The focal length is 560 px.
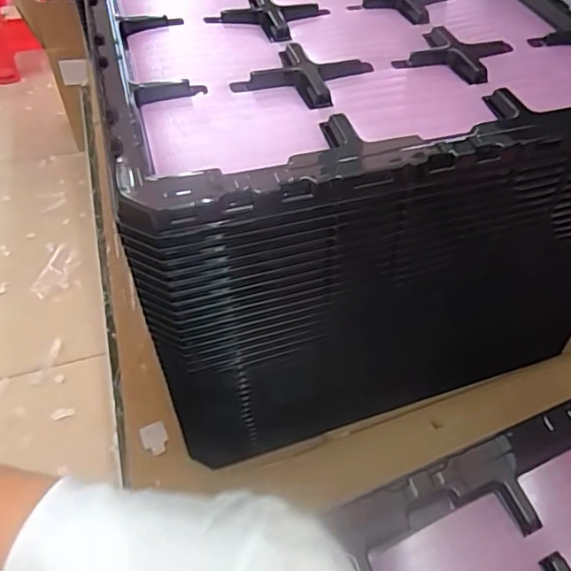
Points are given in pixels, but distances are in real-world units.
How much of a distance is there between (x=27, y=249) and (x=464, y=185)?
59.56 inches

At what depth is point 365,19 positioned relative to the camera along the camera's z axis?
38.6cm

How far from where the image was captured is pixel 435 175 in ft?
0.917

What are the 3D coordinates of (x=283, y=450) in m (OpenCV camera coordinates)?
(0.001, 0.125, 0.460)

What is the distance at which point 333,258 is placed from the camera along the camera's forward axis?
0.302 meters

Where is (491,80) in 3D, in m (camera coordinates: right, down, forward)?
(0.131, -0.131, 0.335)

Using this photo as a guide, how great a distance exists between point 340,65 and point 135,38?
13.6cm

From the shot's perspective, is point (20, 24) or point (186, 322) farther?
point (20, 24)

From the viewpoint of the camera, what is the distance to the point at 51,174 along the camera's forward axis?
1.762 meters

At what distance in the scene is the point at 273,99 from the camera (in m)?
0.325

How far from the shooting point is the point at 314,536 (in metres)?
0.282

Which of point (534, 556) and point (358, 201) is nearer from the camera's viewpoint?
point (358, 201)

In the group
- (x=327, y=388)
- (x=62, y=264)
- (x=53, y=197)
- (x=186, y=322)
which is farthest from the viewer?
(x=53, y=197)

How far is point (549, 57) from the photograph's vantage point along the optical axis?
1.172ft

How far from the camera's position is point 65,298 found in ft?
4.854

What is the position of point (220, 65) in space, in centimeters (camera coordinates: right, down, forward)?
(-4.0, -13.7, 34.2)

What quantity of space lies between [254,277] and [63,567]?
14.8cm

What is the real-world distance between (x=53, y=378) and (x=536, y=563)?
1.211 m

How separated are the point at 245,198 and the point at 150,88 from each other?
107mm

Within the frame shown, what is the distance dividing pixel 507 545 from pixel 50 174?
1.718m

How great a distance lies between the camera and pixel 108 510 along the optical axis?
0.289m

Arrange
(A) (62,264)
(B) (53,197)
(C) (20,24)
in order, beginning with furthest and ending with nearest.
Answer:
(C) (20,24) > (B) (53,197) > (A) (62,264)

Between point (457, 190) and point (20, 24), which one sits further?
point (20, 24)
